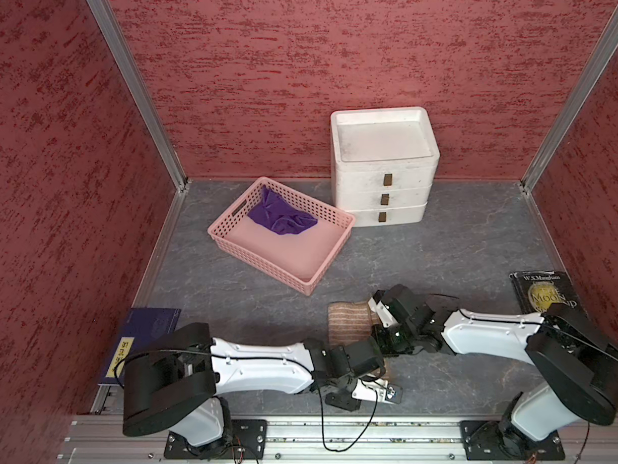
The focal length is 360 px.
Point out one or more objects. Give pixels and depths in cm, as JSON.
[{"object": "purple dishcloth", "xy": [274, 213], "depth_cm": 110.0}, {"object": "white three-drawer organizer", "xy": [381, 184], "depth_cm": 97.7}, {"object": "pink plastic basket", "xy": [300, 260], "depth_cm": 103.9}]
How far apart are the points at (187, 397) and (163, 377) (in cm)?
6.6
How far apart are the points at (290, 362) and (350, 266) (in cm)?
49.8
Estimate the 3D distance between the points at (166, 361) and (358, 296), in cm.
56.5
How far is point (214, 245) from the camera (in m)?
1.04
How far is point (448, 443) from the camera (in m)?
0.77
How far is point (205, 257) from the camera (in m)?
1.04
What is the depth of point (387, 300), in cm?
72.8
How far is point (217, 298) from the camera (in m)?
0.96
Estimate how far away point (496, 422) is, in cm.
76.8
